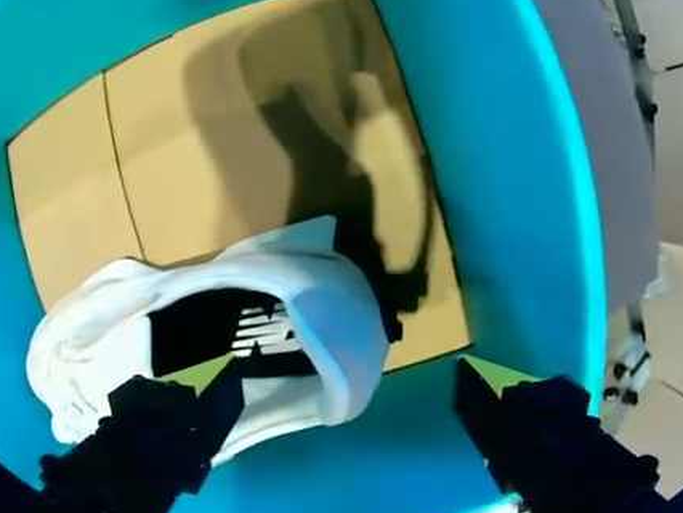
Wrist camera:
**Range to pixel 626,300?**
243mm

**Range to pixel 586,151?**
78mm

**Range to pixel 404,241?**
218mm

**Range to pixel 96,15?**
124mm

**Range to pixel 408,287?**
224mm

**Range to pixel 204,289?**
134mm

